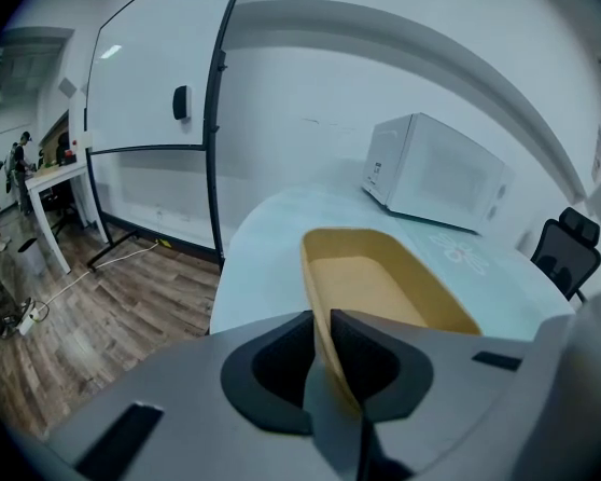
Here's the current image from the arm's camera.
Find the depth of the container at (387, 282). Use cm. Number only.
15.3
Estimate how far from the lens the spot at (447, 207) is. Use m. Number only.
0.337
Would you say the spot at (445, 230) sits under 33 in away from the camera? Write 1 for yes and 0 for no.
1
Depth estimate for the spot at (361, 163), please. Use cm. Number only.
66.9
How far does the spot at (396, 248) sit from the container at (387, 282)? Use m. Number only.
0.037
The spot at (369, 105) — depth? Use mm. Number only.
530
